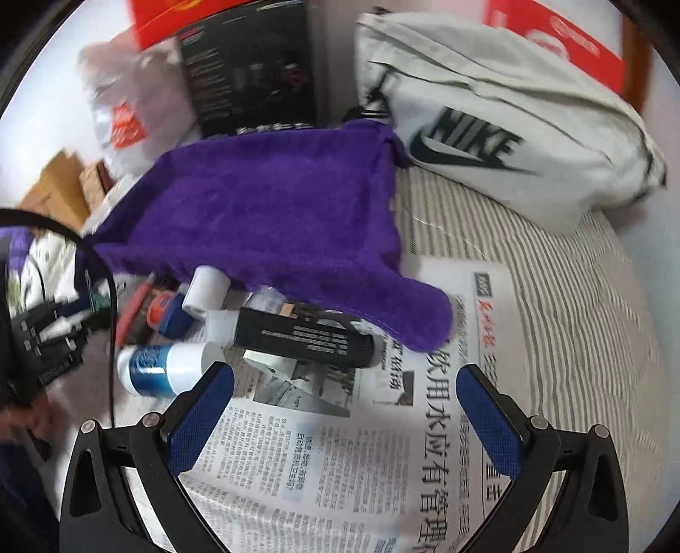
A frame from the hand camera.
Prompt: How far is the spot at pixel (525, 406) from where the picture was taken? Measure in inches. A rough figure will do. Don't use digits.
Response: Five inches

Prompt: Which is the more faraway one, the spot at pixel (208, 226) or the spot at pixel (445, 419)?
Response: The spot at pixel (208, 226)

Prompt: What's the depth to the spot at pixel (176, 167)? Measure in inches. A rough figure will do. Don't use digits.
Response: Twelve inches

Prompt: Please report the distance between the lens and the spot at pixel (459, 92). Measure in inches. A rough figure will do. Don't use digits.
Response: Seven inches

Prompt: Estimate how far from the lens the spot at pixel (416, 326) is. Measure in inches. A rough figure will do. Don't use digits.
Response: Six inches

